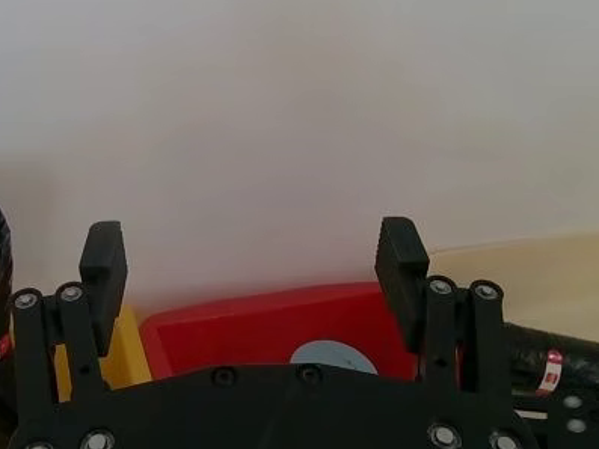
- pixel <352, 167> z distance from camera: 38 cm
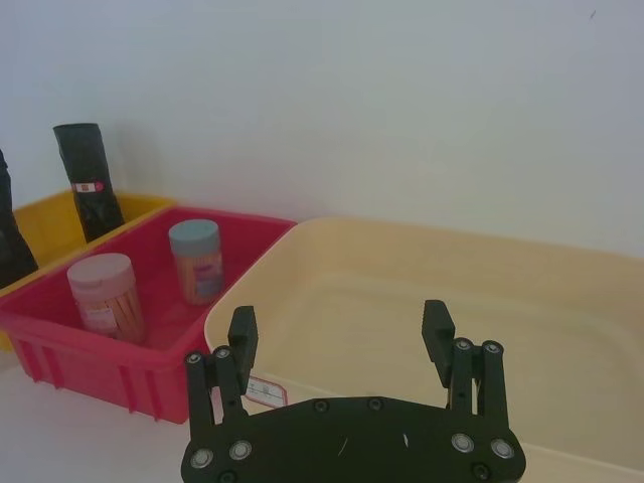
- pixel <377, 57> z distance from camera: 37 cm
